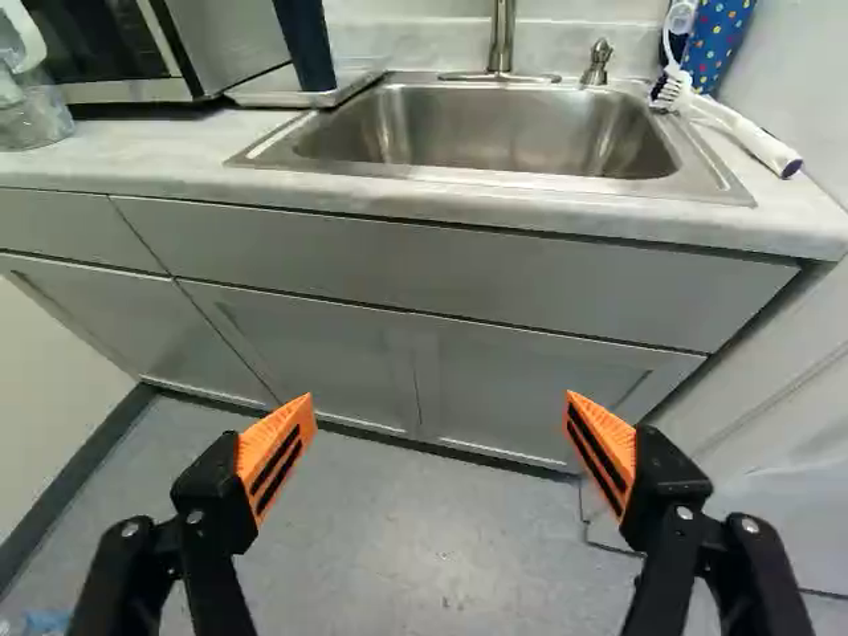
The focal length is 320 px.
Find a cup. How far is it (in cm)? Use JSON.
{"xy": [306, 47], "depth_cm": 56.0}
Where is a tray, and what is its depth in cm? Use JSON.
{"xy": [355, 82], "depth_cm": 59.0}
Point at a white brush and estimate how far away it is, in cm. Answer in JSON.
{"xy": [742, 130], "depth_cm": 40.4}
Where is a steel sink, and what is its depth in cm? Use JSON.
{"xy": [490, 133], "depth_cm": 70.1}
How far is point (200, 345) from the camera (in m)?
0.78
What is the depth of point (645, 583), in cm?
8.5
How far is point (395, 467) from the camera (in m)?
0.98
